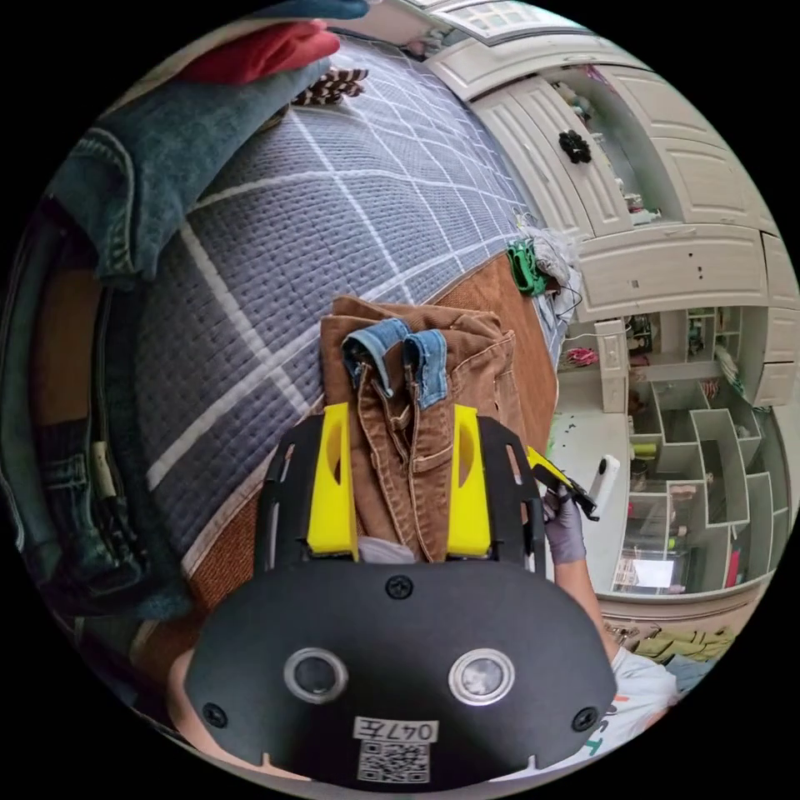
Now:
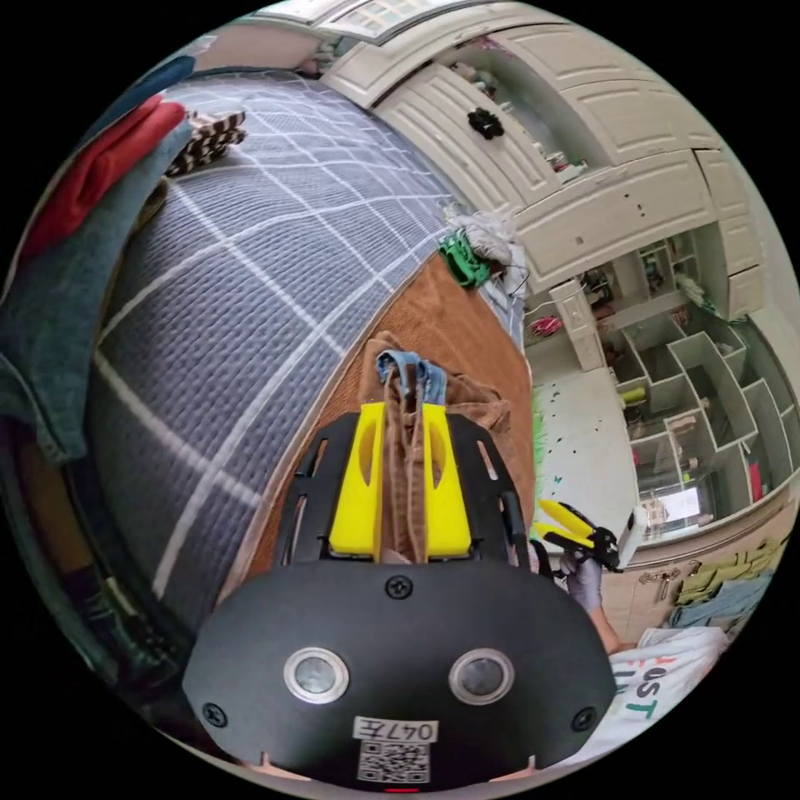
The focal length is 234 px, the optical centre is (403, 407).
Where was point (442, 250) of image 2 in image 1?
[510, 252]
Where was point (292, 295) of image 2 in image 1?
[384, 240]
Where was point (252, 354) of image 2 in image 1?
[340, 275]
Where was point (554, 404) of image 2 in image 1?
[567, 435]
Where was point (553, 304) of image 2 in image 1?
[594, 338]
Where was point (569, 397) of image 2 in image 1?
[583, 433]
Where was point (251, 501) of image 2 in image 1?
[298, 407]
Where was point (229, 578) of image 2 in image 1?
[248, 483]
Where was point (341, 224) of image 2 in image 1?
[430, 197]
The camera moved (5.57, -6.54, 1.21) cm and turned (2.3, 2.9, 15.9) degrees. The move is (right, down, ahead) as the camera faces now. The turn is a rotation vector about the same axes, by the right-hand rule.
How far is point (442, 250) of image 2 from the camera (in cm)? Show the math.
Match in image 1: (510, 252)
Lens distortion: too large to triangulate
Depth by eye ≈ 80.7 cm
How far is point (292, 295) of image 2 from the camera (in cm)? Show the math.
Match in image 1: (384, 240)
Lens distortion: too large to triangulate
Depth by eye ≈ 33.5 cm
